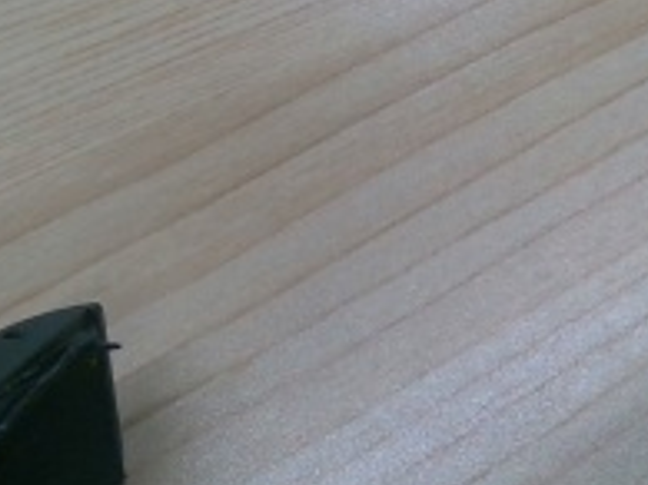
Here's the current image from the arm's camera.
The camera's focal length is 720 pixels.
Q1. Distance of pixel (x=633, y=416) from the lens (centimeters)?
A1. 9

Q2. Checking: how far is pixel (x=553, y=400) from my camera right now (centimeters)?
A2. 10

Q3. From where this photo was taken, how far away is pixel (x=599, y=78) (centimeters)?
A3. 12

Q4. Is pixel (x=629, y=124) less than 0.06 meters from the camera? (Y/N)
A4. N

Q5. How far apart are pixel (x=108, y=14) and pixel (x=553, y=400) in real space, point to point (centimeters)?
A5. 10

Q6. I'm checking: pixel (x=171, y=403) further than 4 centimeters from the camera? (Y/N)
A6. Y

